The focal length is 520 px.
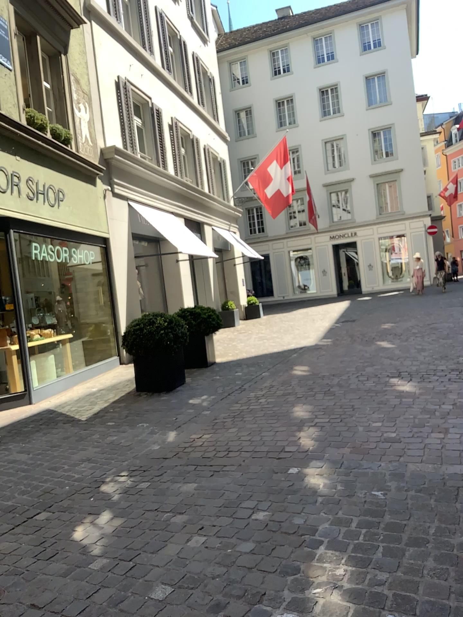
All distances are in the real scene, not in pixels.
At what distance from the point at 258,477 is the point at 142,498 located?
742mm

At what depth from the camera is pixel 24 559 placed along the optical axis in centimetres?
267

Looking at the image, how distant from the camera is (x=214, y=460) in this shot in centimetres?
377

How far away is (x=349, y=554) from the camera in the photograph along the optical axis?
2.29 m

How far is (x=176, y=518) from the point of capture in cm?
288

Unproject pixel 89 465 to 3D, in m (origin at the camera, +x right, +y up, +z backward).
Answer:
(-1.11, -1.23, -4.00)

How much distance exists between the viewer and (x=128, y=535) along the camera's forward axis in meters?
2.75

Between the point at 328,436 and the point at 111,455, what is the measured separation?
1743 millimetres

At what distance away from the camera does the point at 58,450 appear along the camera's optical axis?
4.41m

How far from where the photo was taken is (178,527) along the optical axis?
275 centimetres

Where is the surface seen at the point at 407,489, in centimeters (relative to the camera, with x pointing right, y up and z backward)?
(98, -102, -288)

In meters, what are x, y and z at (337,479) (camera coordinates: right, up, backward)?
(0.64, -1.05, -3.12)

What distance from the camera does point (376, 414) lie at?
14.4 ft

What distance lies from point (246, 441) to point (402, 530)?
1.83 m

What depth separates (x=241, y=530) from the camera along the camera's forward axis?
2.63 metres
